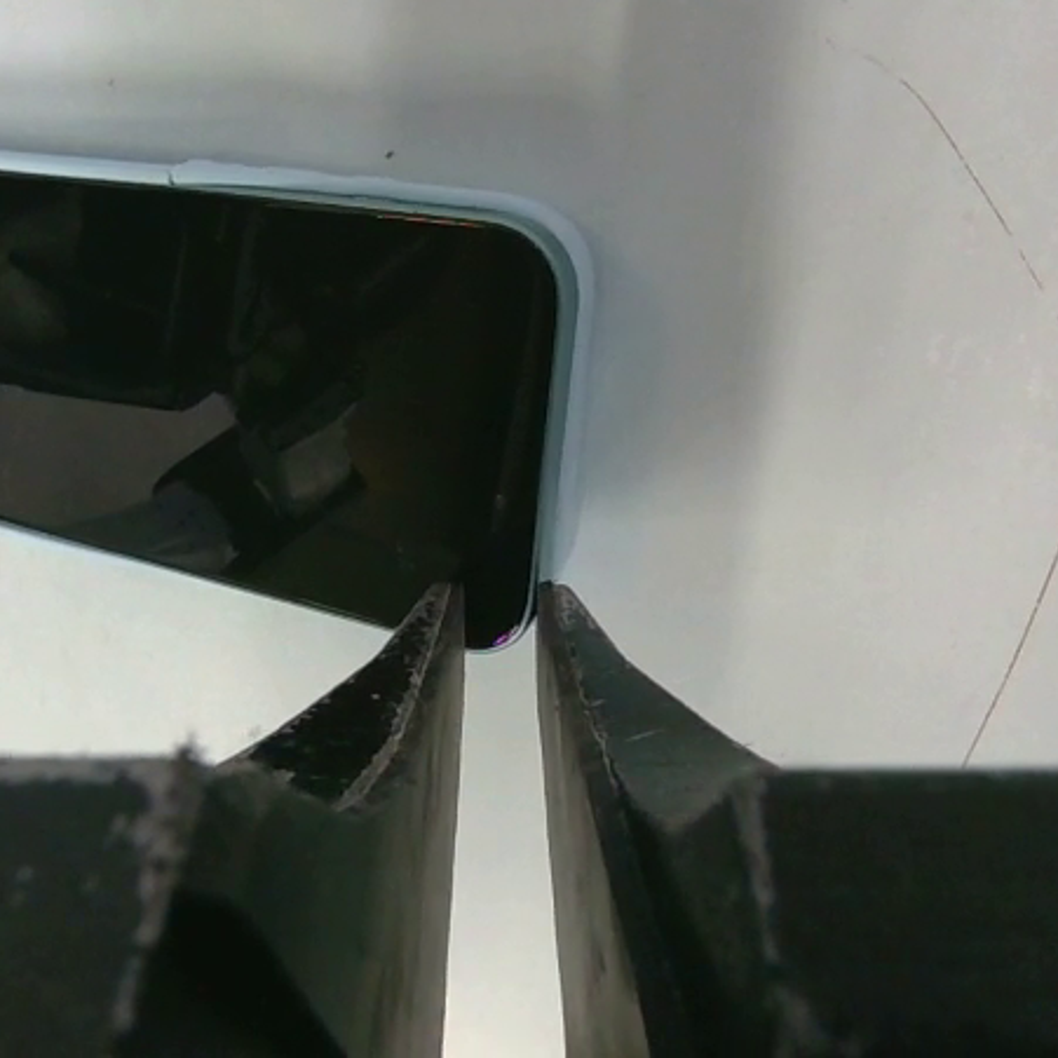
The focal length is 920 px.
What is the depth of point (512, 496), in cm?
15.3
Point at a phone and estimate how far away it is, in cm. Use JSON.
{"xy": [280, 383], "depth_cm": 16.0}
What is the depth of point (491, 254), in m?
0.140
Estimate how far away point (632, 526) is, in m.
0.161
